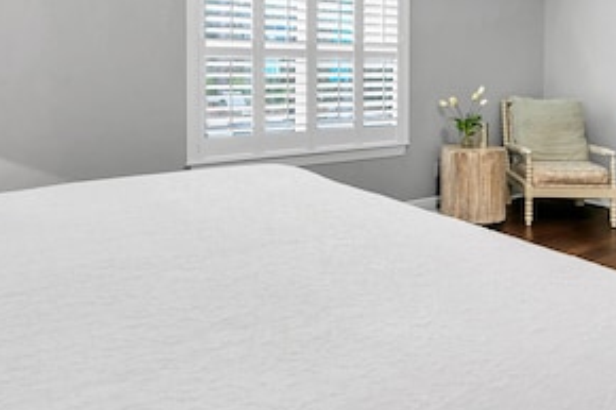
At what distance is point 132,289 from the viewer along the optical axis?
1.13 metres

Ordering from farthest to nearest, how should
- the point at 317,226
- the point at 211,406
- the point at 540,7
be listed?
the point at 540,7 → the point at 317,226 → the point at 211,406

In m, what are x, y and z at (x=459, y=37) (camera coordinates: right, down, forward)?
(1.27, -1.41, 4.48)

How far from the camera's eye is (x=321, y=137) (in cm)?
399

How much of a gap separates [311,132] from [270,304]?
2981 millimetres

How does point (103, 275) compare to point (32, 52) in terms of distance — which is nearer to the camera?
point (103, 275)

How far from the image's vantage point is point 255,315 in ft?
3.27

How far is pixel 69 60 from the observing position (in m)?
3.08

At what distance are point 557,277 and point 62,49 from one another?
9.34ft

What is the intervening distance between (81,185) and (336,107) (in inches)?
85.9

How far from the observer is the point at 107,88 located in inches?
126

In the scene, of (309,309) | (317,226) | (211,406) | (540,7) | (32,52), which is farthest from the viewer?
(540,7)

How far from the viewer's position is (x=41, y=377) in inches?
32.0

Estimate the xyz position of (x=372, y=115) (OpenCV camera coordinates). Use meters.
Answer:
(0.50, -0.70, 4.19)

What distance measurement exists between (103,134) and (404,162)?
89.2 inches

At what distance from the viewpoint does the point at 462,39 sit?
4.49 meters

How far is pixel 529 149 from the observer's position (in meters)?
4.48

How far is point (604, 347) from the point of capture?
0.87 m

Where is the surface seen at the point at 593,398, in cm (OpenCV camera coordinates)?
(39, 26, 79)

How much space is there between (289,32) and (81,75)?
4.42ft

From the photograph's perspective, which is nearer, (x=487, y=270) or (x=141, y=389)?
(x=141, y=389)

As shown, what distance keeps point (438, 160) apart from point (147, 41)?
2.48 metres
